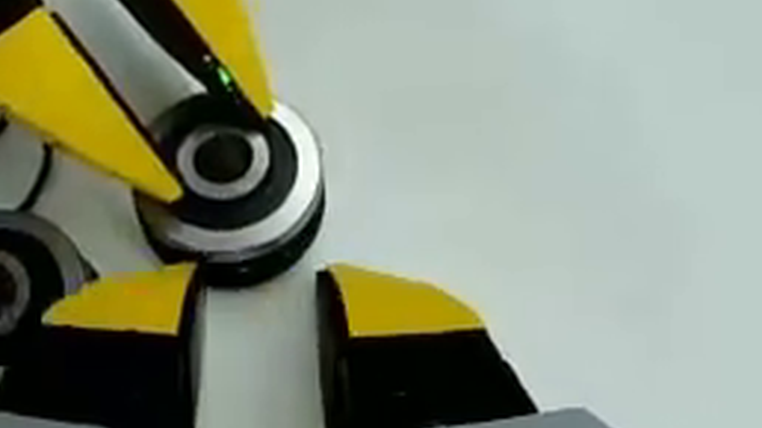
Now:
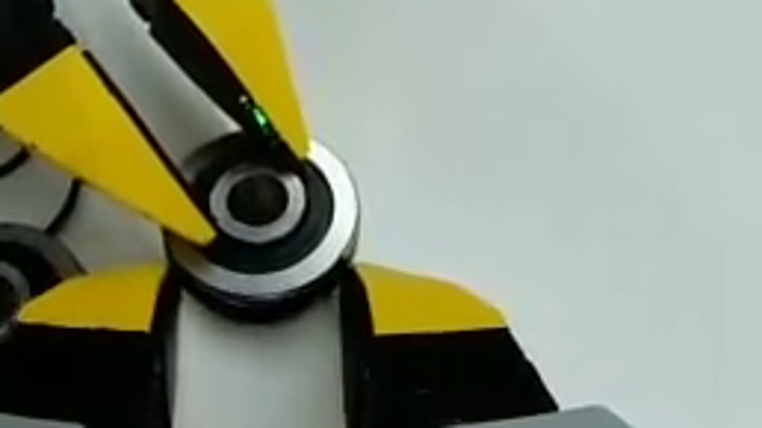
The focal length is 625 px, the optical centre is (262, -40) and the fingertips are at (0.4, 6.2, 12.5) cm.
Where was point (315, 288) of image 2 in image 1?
[280, 246]
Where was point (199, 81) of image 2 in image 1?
[164, 43]
